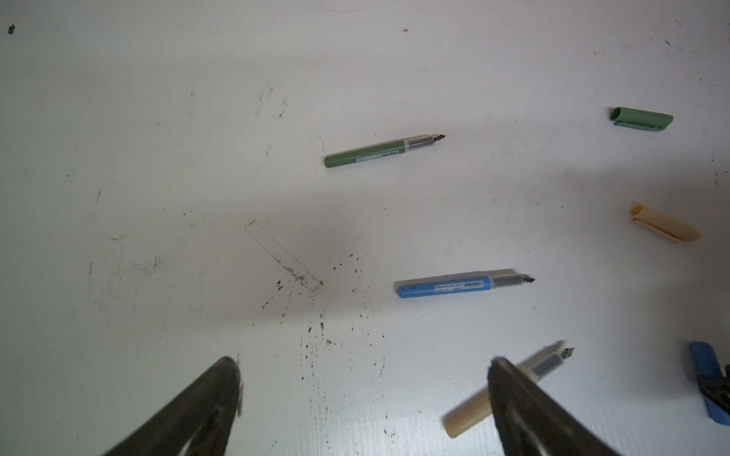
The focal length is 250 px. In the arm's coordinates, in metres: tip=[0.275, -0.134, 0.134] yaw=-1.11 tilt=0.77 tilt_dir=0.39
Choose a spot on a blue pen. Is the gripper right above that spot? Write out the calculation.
Blue pen: pixel (475, 284)
Where the gripper would land: (352, 339)
Error right in the image ≈ 0.105 m
Error up in the image ≈ 0.041 m
Image right, in the arm's axes = (cos(yaw), sin(yaw)) = (cos(-1.11), sin(-1.11)) = (0.445, -0.896)
Image up, in the arm's axes = (-sin(yaw), cos(yaw)) = (0.896, 0.445)
Move = error right * image right + error up * image up = 0.105 * (0.445, -0.896) + 0.041 * (0.896, 0.445) = (0.083, -0.076) m
Goal = tip + move = (0.275, -0.134) + (0.083, -0.076) = (0.358, -0.210) m
Length of the move = sqrt(0.083^2 + (-0.076)^2) = 0.113 m
Lined up (within 0.02 m)? 0.113 >= 0.02, so no
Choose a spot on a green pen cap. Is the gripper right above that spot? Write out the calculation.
Green pen cap: pixel (647, 121)
Where the gripper would land: (352, 339)
Error right in the image ≈ 0.308 m
Error up in the image ≈ 0.196 m
Image right, in the arm's axes = (cos(yaw), sin(yaw)) = (cos(-1.11), sin(-1.11)) = (0.445, -0.896)
Image up, in the arm's axes = (-sin(yaw), cos(yaw)) = (0.896, 0.445)
Move = error right * image right + error up * image up = 0.308 * (0.445, -0.896) + 0.196 * (0.896, 0.445) = (0.313, -0.189) m
Goal = tip + move = (0.275, -0.134) + (0.313, -0.189) = (0.588, -0.323) m
Length of the move = sqrt(0.313^2 + (-0.189)^2) = 0.366 m
Lined up (within 0.02 m)? 0.366 >= 0.02, so no
